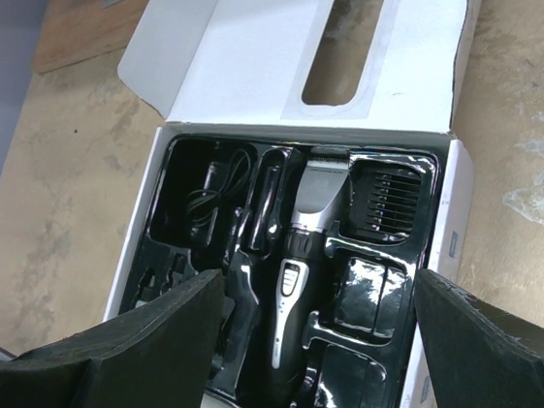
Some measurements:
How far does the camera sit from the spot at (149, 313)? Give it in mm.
102mm.
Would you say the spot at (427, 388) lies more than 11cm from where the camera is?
Yes.
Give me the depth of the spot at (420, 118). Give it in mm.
251mm.
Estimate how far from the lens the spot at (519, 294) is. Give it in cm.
24.8cm.
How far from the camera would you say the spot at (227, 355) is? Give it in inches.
12.1in.
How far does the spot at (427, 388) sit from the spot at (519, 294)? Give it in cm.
8.3cm.
